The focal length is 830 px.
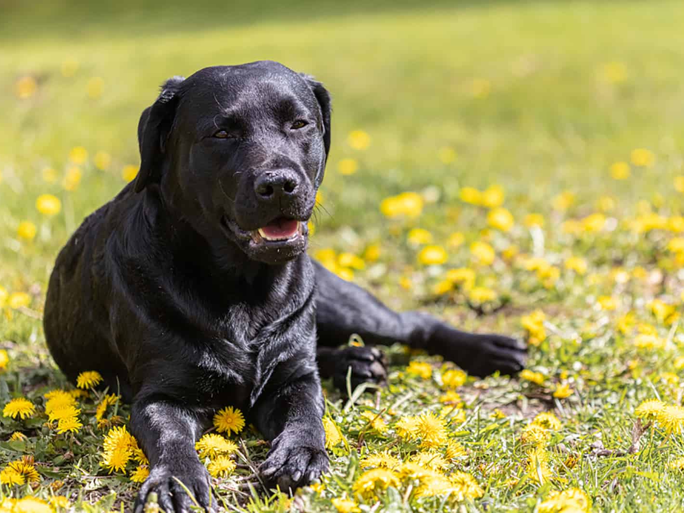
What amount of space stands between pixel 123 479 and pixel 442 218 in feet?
12.1

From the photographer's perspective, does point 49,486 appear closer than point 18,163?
Yes

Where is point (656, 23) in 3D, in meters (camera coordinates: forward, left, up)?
(11.69, -4.49, 3.32)

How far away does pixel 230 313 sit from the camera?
2.92m

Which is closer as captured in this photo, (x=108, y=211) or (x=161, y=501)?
(x=161, y=501)

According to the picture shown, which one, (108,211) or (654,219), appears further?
(654,219)

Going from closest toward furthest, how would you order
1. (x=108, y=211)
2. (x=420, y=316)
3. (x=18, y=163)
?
(x=108, y=211), (x=420, y=316), (x=18, y=163)

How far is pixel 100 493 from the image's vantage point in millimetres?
2558

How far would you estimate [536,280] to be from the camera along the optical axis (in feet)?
15.7

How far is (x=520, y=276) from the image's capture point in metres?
4.90

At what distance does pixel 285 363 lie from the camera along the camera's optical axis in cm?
301

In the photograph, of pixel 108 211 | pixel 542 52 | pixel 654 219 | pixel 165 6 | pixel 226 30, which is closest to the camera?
pixel 108 211

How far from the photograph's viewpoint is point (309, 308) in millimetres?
3185

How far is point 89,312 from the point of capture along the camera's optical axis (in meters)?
3.22

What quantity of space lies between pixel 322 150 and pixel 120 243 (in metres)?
0.81

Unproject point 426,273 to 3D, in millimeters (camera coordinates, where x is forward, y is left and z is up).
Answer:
(5108, -521, -107)

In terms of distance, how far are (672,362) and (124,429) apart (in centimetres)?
227

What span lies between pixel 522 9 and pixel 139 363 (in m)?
12.2

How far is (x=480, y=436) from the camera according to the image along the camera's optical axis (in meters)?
2.82

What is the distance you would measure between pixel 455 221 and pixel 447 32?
21.7ft

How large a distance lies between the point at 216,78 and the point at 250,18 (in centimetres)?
1207

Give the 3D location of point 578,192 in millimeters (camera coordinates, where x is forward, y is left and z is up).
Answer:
(6302, -1810, 490)

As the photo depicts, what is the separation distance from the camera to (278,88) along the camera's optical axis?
9.49 feet
